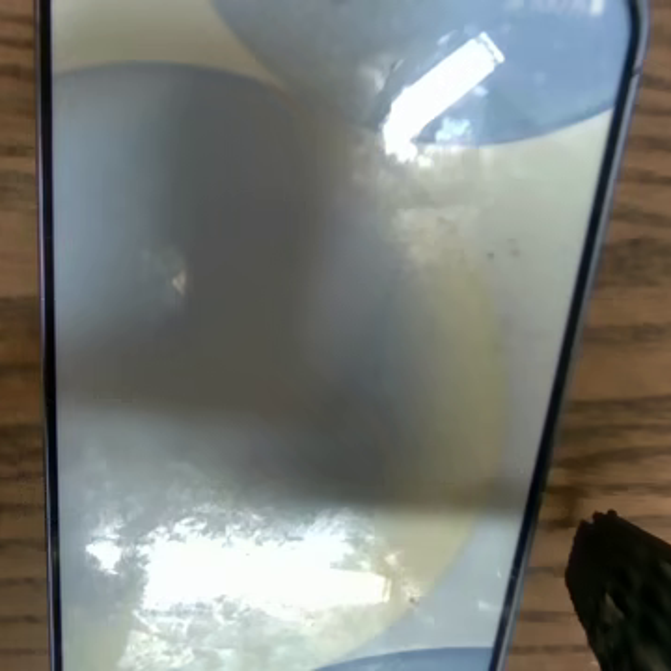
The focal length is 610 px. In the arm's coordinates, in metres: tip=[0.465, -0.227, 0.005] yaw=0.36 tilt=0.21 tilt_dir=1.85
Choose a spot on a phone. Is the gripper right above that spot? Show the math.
Phone: pixel (327, 164)
Going straight down, the gripper lands at: (250, 524)
Error right in the image ~ 0.010 m
Error up in the image ~ 0.059 m
Image right, in the arm's axes = (cos(yaw), sin(yaw)) = (cos(0.36), sin(0.36)) = (0.936, 0.352)
Image up, in the arm's axes = (-sin(yaw), cos(yaw)) = (-0.352, 0.936)
Move = error right * image right + error up * image up = 0.010 * (0.936, 0.352) + 0.059 * (-0.352, 0.936) = (-0.011, 0.059) m
Target = tip + move = (0.465, -0.227) + (-0.011, 0.059) = (0.454, -0.168) m
Distance to move = sqrt((-0.011)**2 + 0.059**2) = 0.060 m
Lined up (within 0.02 m)? 0.060 >= 0.02, so no
